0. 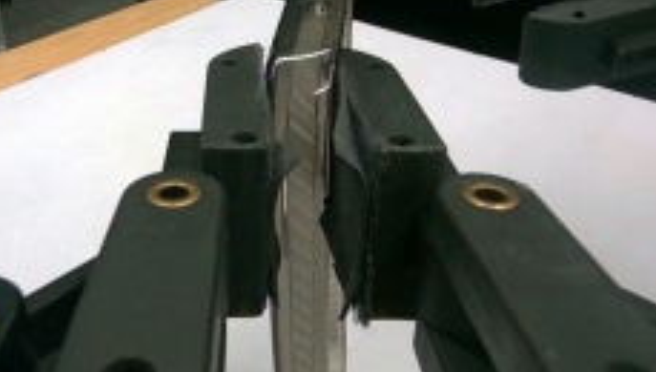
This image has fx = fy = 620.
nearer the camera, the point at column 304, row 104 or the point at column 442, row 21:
the point at column 304, row 104
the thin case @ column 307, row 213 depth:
9.9 centimetres
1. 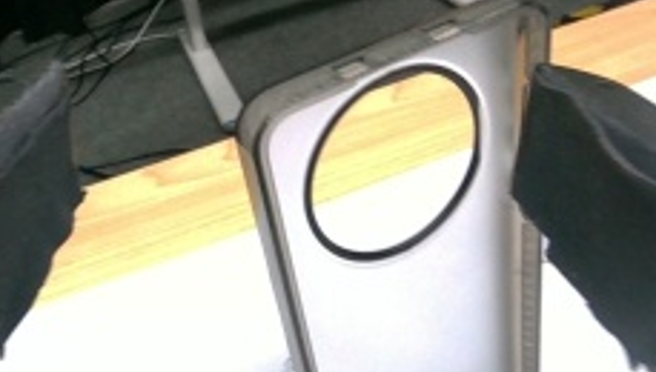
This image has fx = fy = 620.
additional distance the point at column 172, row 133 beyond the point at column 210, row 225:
111.6 centimetres
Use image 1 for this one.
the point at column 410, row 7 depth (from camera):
176.1 centimetres
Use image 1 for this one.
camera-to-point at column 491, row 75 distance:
15.2 centimetres
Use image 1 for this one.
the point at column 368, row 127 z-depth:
39.7 centimetres
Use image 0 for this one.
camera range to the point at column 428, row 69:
52.0 centimetres
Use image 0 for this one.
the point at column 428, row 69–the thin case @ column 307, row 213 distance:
44.0 centimetres
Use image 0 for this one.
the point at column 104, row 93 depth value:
44.4 centimetres
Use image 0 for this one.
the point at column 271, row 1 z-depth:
62.2 centimetres
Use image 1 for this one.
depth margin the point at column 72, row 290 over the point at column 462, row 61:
16.3 centimetres
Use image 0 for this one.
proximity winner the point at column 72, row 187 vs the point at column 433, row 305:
the point at column 433, row 305
